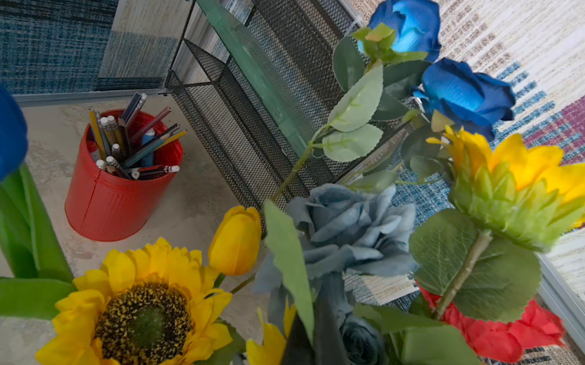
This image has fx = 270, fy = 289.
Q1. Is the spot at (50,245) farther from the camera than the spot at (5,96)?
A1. yes

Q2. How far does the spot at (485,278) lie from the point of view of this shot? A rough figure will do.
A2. 6 inches

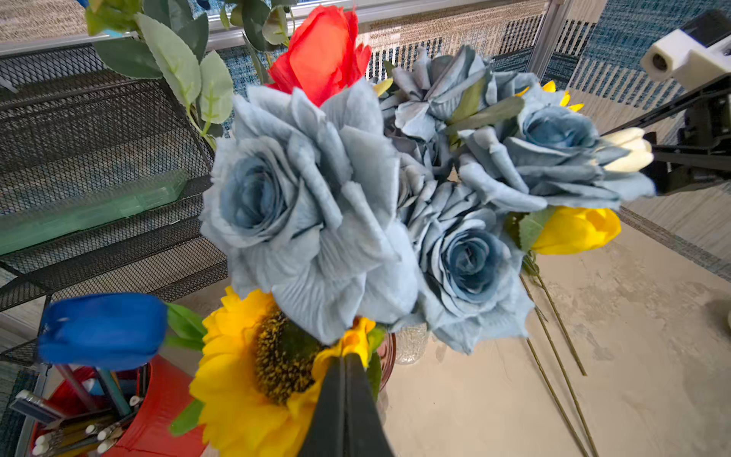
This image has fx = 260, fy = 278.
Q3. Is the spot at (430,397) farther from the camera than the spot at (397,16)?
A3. no

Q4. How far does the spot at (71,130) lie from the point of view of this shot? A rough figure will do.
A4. 12 inches

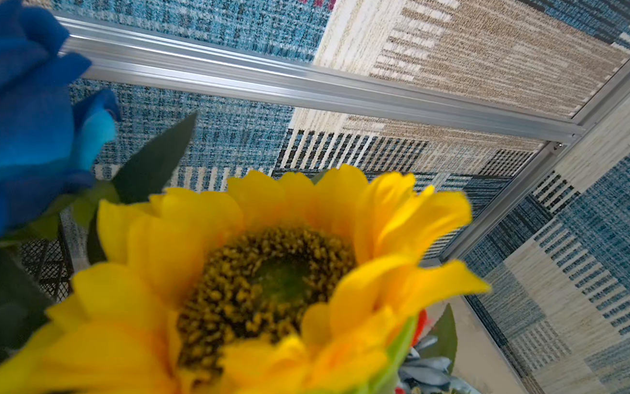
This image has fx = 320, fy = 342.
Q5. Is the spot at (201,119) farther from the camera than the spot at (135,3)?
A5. yes

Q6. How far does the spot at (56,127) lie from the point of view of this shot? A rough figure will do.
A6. 3 inches

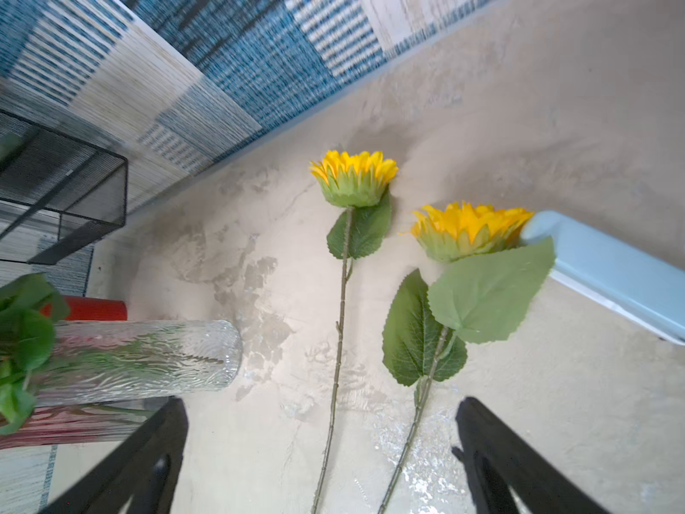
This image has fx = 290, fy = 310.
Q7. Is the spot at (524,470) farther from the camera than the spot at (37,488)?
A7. no

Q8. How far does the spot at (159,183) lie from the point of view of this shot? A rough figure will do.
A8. 22 inches

